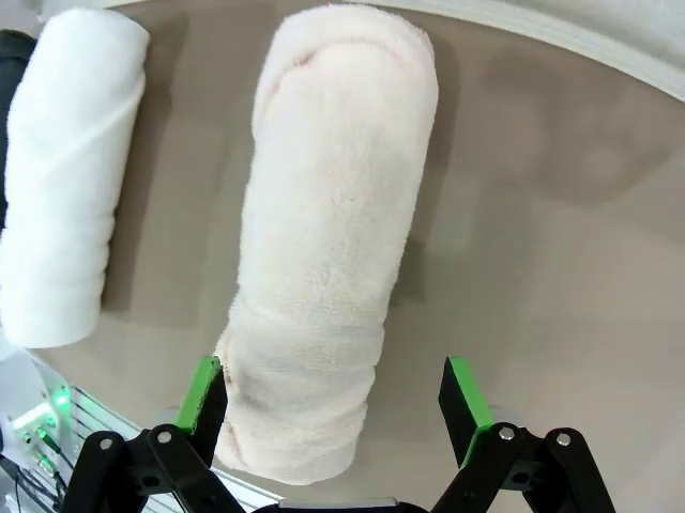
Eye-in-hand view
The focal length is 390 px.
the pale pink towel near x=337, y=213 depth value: 12.7 centimetres
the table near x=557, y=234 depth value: 16.9 centimetres
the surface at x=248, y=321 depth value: 13.7 centimetres
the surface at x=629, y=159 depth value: 15.4 centimetres
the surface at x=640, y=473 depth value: 16.6 centimetres
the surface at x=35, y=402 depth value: 42.8 centimetres
